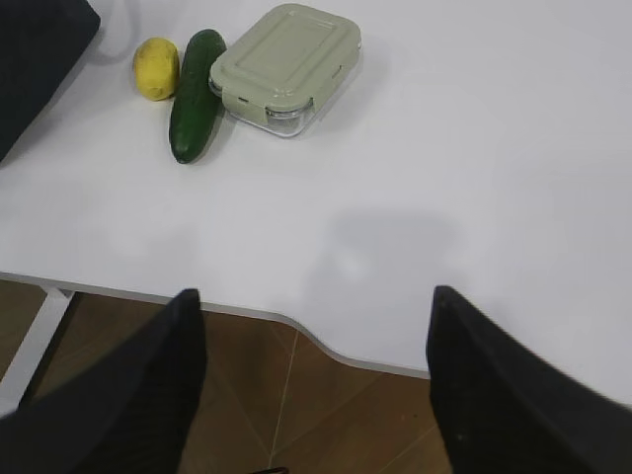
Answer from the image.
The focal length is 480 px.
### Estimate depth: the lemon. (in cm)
around 47.4 centimetres

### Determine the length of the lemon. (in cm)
around 6.1 centimetres

